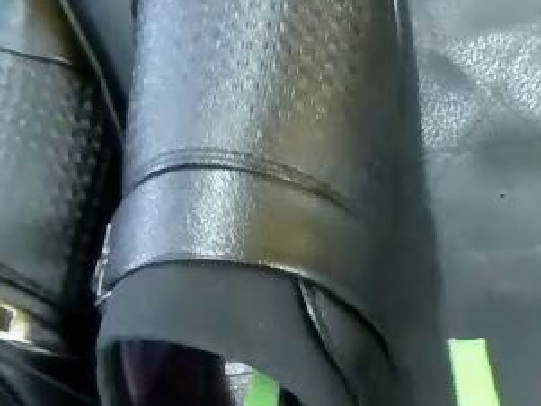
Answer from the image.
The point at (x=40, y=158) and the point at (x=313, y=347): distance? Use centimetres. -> 12.4 cm
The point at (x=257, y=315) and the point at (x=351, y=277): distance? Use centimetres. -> 2.4 cm
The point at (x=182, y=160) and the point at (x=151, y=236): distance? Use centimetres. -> 1.9 cm
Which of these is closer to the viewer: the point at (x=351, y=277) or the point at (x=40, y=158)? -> the point at (x=351, y=277)
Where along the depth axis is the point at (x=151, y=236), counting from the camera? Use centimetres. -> 13.7 cm
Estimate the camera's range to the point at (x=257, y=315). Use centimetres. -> 12.3 cm
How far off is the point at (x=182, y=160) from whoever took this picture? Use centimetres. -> 14.4 cm
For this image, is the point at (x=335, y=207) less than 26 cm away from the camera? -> yes
